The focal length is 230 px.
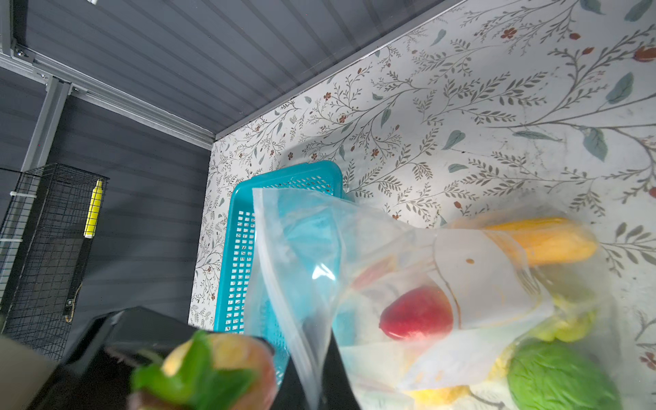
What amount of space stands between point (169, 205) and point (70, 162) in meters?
0.238

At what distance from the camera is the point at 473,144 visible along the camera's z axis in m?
0.306

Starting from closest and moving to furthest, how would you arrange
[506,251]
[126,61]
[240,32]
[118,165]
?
1. [506,251]
2. [240,32]
3. [126,61]
4. [118,165]

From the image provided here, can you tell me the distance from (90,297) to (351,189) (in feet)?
2.225

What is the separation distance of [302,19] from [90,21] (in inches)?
16.35

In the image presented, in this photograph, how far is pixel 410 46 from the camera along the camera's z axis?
39.2 cm

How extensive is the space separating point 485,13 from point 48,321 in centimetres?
90.7

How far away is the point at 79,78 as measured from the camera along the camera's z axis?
573 mm

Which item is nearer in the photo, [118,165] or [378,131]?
[378,131]

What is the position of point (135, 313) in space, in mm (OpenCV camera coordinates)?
(-98, 58, 125)

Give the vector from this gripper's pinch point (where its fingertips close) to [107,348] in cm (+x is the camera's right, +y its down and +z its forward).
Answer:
(-10.3, 1.9, 2.0)

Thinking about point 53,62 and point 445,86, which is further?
point 53,62

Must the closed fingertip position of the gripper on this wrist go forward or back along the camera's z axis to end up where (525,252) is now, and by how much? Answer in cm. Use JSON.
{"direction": "forward", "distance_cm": 12.5}

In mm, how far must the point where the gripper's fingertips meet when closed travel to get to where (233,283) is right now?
387

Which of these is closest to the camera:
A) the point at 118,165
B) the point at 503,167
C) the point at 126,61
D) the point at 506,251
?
the point at 506,251

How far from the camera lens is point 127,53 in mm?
515

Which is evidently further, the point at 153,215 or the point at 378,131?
the point at 153,215

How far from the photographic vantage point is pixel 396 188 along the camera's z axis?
0.361 metres

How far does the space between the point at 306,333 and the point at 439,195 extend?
11.87 inches

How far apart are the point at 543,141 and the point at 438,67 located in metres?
0.174

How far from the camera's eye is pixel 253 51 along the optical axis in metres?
0.503

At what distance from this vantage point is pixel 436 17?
0.374 meters

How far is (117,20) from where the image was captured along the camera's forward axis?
0.444m

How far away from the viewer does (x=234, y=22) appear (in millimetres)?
441

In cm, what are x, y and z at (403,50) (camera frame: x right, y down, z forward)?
(15.1, -24.2, 39.9)

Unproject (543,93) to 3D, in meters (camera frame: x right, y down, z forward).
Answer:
(0.268, -0.117, 0.270)

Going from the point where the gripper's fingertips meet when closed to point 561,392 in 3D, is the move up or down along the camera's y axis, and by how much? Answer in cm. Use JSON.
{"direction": "down", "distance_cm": 8.8}
